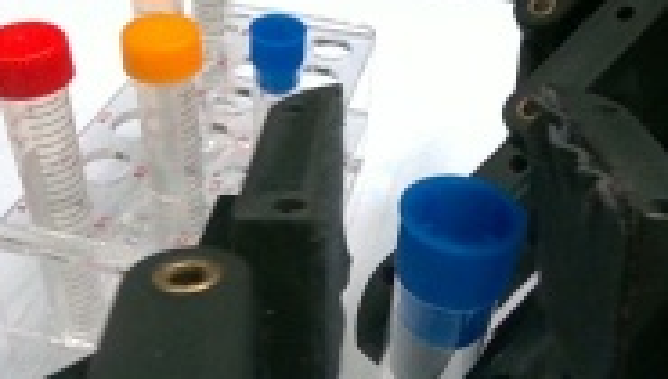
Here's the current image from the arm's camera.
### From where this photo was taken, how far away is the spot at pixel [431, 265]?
10.1 cm.

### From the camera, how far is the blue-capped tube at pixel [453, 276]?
10.1 cm.

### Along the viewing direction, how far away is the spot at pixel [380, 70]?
43.7 cm.

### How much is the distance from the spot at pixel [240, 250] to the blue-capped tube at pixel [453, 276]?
3.6 cm.

